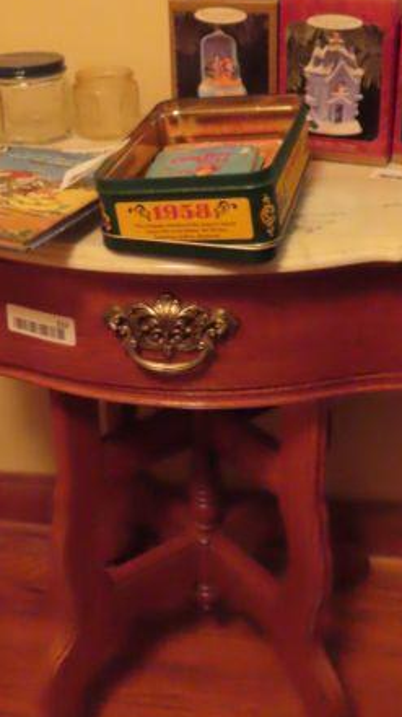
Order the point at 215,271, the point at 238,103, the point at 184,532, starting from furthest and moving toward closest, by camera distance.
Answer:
1. the point at 184,532
2. the point at 238,103
3. the point at 215,271

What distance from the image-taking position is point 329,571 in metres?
1.05

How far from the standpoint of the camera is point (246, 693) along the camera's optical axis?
1.27 m

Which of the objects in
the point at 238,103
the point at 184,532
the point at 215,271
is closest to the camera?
the point at 215,271

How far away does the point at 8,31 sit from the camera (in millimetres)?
1174

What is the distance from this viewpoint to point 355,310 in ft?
2.65

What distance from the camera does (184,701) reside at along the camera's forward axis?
1.26 meters

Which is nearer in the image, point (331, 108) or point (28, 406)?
point (331, 108)

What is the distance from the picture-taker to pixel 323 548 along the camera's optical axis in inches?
40.6

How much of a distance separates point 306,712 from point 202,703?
15cm

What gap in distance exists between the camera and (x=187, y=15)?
90 cm

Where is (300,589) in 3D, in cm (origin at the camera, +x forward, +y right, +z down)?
(109, 11, 26)

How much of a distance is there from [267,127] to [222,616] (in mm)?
762

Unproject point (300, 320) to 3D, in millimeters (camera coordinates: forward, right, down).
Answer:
(802, 85, -33)

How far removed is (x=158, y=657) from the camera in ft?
4.32

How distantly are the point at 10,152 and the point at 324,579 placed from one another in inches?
22.4

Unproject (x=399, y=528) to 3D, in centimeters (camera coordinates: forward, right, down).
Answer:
(144, 30, 25)

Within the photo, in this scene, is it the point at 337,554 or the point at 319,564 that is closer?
the point at 319,564

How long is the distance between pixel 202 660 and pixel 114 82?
78 cm

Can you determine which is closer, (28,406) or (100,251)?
(100,251)

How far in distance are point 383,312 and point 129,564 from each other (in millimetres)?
568

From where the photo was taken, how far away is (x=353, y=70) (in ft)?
2.96

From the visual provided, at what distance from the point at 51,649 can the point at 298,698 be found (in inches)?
12.5
